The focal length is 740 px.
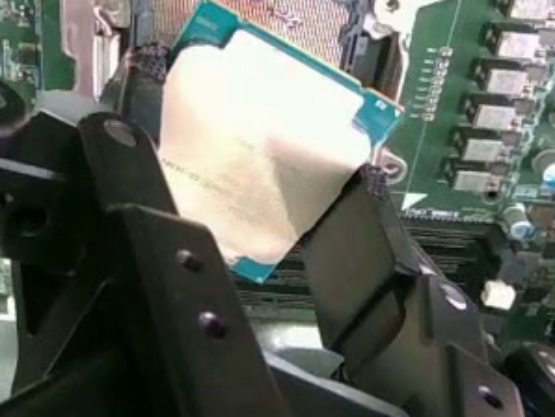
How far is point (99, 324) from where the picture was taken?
0.299 ft

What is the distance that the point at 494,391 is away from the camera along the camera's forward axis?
102mm

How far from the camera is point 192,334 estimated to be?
0.08 metres

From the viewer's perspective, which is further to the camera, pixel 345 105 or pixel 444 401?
pixel 345 105

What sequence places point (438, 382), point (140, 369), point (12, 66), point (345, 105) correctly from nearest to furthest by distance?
point (140, 369)
point (438, 382)
point (345, 105)
point (12, 66)

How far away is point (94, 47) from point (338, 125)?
0.233 ft

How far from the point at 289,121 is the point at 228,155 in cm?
1.5

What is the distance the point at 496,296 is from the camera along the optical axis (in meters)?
0.23

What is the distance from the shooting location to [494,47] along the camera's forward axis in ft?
0.64

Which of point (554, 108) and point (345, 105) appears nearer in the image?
point (345, 105)

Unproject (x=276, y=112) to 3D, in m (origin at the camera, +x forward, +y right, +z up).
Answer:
(0.147, 0.000, 0.019)

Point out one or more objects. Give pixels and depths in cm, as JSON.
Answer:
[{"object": "cpu", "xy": [261, 164], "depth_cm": 15.6}]

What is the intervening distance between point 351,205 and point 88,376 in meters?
0.09

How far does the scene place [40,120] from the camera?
11.6 centimetres

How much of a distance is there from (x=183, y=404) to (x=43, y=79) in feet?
0.49

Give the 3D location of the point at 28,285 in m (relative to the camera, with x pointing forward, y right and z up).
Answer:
(0.111, -0.038, -0.012)

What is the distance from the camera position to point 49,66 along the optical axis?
0.637 feet

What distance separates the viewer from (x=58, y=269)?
0.11 meters
